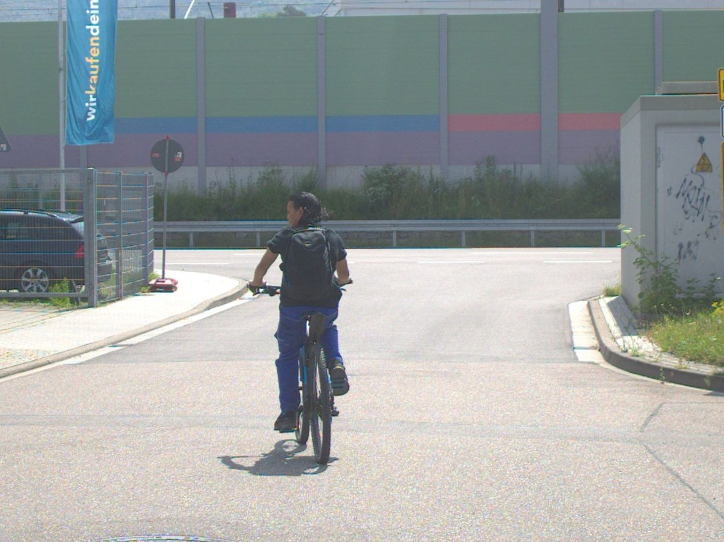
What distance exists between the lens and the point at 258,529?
9.39 meters

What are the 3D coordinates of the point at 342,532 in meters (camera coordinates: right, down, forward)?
(-0.09, 1.22, 9.36)

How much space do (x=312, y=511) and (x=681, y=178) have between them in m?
16.3

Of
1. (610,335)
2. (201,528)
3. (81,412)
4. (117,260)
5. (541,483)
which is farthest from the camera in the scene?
(117,260)

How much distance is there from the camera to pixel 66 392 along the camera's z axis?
57.0 ft

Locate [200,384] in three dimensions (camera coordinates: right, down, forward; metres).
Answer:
(-1.45, 1.01, 17.93)

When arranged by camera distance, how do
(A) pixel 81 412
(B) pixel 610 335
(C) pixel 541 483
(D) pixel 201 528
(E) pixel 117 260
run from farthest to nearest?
(E) pixel 117 260 → (B) pixel 610 335 → (A) pixel 81 412 → (C) pixel 541 483 → (D) pixel 201 528

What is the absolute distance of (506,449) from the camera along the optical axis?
42.5 ft

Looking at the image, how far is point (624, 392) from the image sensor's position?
17451mm

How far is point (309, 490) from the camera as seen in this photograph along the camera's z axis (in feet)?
35.2

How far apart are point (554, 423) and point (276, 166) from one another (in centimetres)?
4715

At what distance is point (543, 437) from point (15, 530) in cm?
537

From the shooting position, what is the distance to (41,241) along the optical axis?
3144 cm

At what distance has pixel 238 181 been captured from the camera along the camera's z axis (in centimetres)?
6153

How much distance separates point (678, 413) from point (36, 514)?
714 cm

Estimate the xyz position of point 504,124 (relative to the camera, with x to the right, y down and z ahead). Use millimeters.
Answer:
(4305, -4427, 60565)

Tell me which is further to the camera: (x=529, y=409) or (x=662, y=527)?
(x=529, y=409)

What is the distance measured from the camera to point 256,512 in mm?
9911

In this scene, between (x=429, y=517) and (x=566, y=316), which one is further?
(x=566, y=316)

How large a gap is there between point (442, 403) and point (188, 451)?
12.9 feet

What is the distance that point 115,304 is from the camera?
30.1 meters

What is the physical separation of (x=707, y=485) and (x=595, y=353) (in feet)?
35.7

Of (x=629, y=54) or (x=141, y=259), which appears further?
(x=629, y=54)
